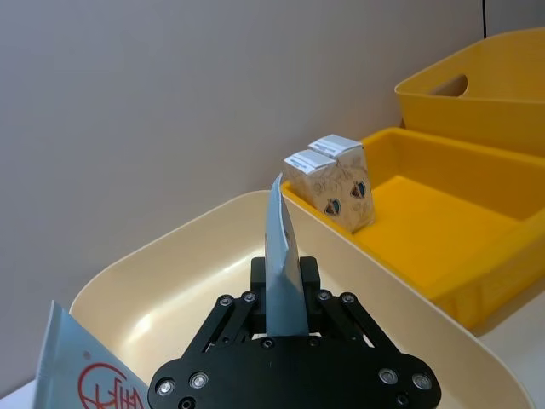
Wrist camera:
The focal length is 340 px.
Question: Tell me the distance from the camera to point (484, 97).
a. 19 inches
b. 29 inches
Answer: a. 19 inches

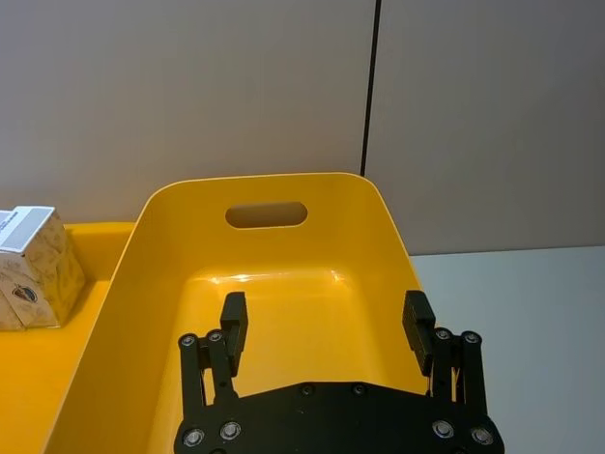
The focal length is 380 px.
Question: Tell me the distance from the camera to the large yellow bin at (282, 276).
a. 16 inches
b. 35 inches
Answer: a. 16 inches

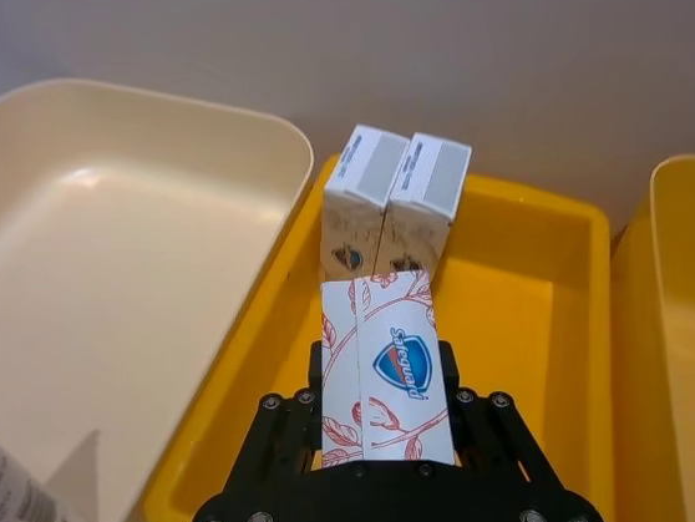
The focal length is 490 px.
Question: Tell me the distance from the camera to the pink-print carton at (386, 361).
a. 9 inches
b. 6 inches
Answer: b. 6 inches

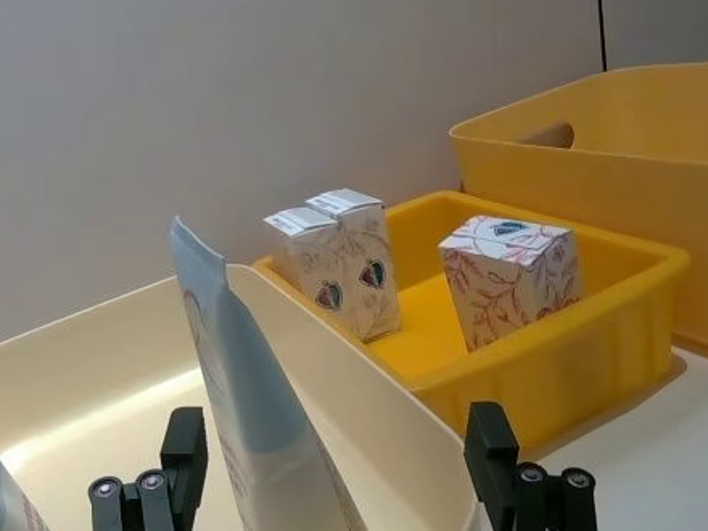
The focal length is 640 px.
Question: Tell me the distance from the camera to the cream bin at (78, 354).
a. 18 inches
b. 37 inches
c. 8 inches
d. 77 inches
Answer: a. 18 inches

